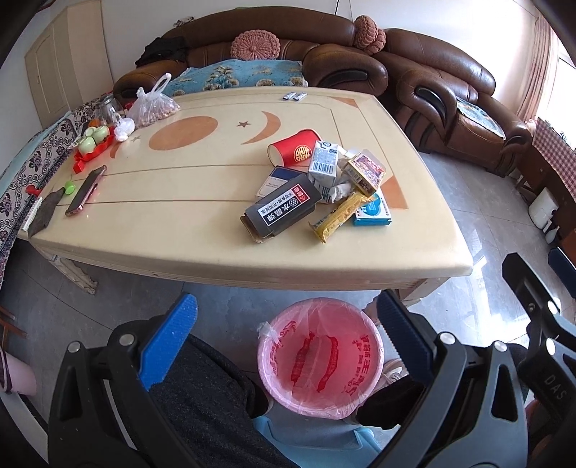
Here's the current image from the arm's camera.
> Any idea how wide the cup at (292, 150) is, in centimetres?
5.4 centimetres wide.
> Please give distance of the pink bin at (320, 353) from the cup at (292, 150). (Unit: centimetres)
roughly 57.1 centimetres
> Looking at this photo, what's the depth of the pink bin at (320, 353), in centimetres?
Close to 60.1 centimetres.
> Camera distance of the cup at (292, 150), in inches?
It's 14.6 inches away.
